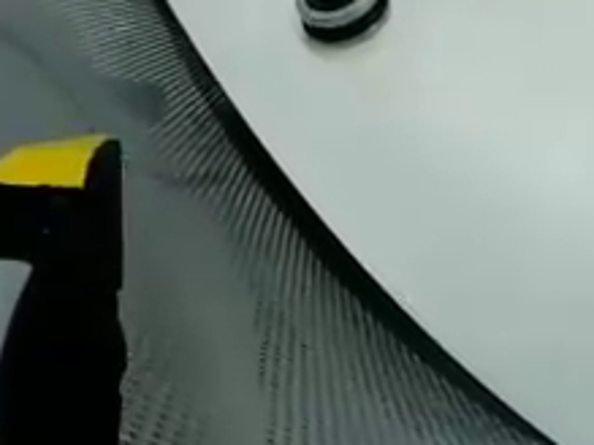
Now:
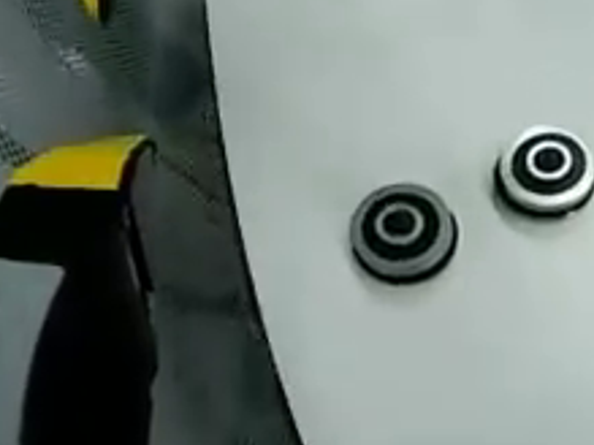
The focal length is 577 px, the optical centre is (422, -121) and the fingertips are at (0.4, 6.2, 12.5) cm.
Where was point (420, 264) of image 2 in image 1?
[358, 9]
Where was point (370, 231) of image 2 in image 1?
out of view
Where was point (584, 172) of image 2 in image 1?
out of view
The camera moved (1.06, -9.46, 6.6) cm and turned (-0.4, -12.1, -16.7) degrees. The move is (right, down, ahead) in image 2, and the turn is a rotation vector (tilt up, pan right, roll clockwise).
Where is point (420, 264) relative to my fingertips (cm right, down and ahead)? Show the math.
Same point in image 1: (358, 9)
Lens distortion: too large to triangulate
Estimated depth ~ 18.4 cm
Right of the camera ~ -0.1 cm
Down from the camera ~ 14.6 cm
From the fingertips = (right, down, depth) - fingertips = (-0.1, 14.6, 18.4) - (0.4, 6.2, 12.5) = (-0.5, 8.4, 5.9) cm
Between the fingers? no
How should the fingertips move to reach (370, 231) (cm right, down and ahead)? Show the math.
Same point in image 1: out of view, so can't triangulate
Estimated depth ~ 19.8 cm
Right of the camera ~ -2.1 cm
Down from the camera ~ 14.0 cm
From the fingertips = (right, down, depth) - fingertips = (-2.1, 14.0, 19.8) - (0.4, 6.2, 12.5) = (-2.5, 7.8, 7.3) cm
Between the fingers? no
